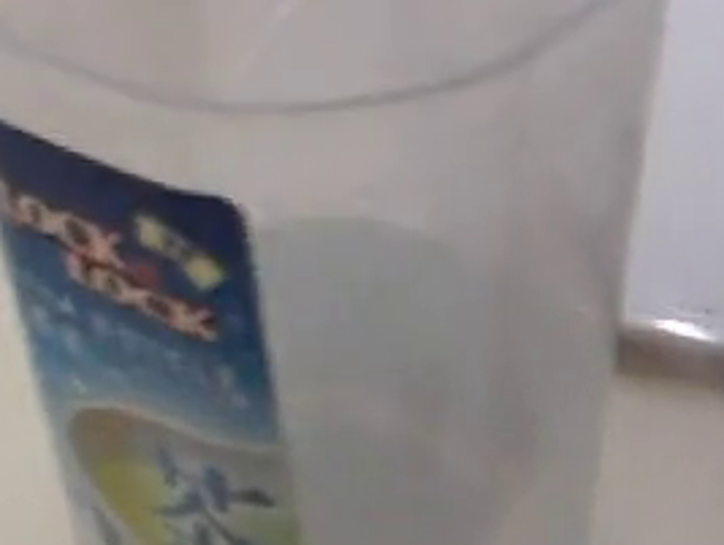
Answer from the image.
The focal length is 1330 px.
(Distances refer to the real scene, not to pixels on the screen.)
[INFO] direct distance the spot at pixel (494, 394)–the spot at pixel (380, 391): 0.6 inches
[INFO] line length the spot at pixel (204, 215) to the spot at pixel (250, 79): 0.5 inches
[INFO] the spot at pixel (250, 79) camera depth: 4.3 inches
[INFO] range the spot at pixel (318, 413) to the spot at pixel (180, 58): 1.5 inches
